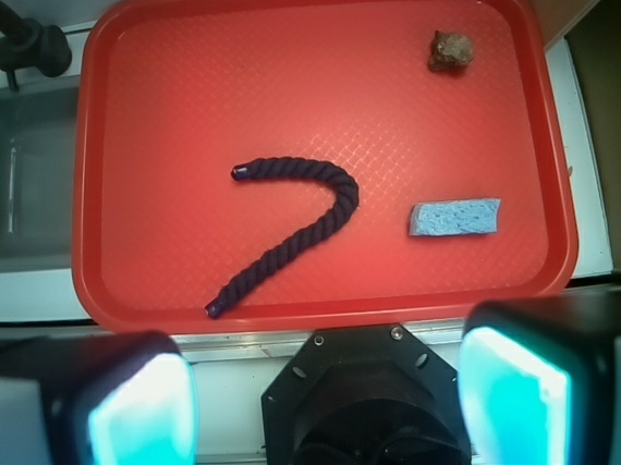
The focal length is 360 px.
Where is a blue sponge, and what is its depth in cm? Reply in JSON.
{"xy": [455, 219], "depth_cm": 28.4}
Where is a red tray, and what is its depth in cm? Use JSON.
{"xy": [316, 40], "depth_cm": 31.6}
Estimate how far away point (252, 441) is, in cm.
28.0
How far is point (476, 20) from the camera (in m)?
0.319
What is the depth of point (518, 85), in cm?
31.4
